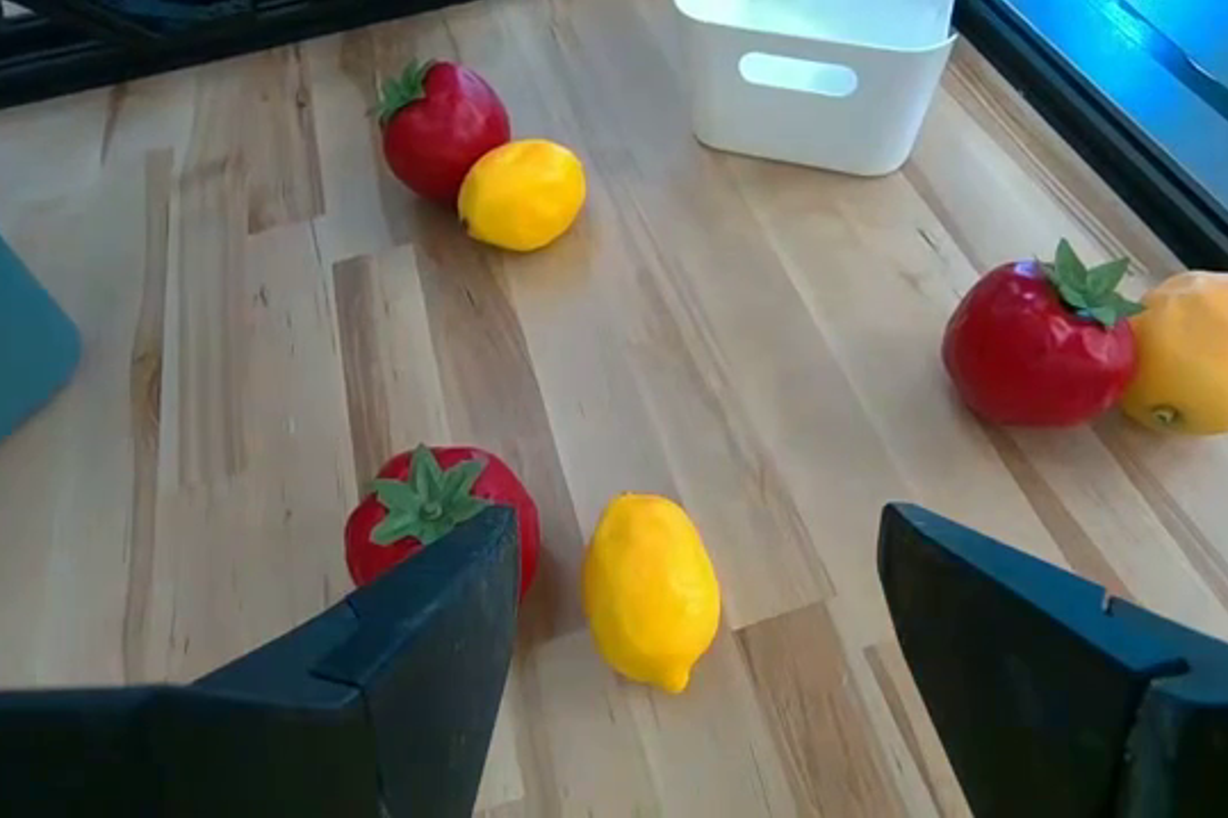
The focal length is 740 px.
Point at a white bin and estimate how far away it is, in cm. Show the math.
Pixel: (816, 69)
Endpoints: (691, 86), (935, 86)
Span in pixels = 935 − 691 = 244 px
True span ≈ 12.0 cm
Depth = focal length × true span / span in pixels = 740 × 12.0 / 244 = 36.4 cm
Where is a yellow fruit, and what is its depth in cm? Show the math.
Pixel: (648, 579)
Endpoints: (651, 495), (651, 682)
Span in pixels = 682 − 495 = 187 px
True span ≈ 6.3 cm
Depth = focal length × true span / span in pixels = 740 × 6.3 / 187 = 24.9 cm
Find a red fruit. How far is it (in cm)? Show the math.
Pixel: (440, 110)
Endpoints: (396, 175), (476, 75)
Span in pixels = √((476 − 396)² + (175 − 75)²) = 128 px
True span ≈ 6.5 cm
Depth = focal length × true span / span in pixels = 740 × 6.5 / 128 = 37.6 cm
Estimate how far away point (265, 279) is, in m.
0.389
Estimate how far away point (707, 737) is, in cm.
26.1
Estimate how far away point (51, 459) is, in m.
0.337
